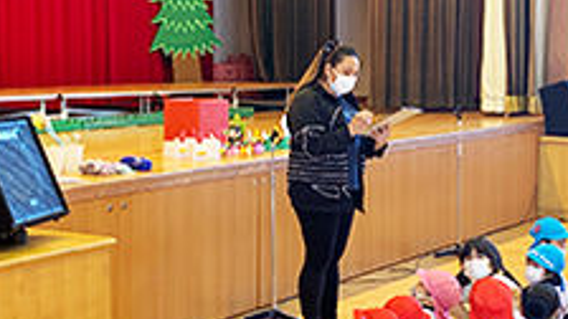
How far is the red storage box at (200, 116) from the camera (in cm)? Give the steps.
Endpoints: (163, 118), (229, 118)
Actual span ≈ 34.1 cm
Span in pixels = 229 − 163 = 66 px
Focal length ≈ 1150 px
Distance = focal length × actual span ÷ span in pixels = 1150 × 34.1 ÷ 66 = 594.2 cm
